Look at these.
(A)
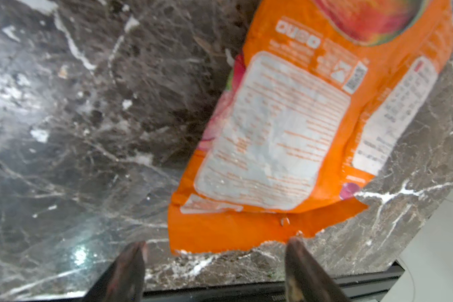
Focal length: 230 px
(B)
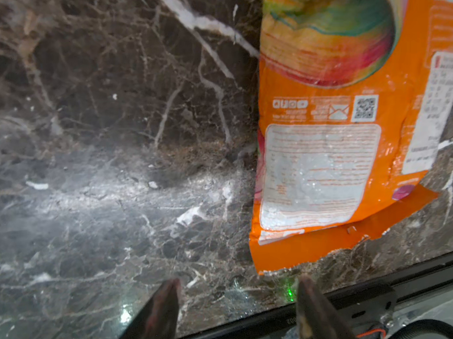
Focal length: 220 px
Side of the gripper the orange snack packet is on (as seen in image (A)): right
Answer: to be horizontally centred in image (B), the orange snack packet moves left.
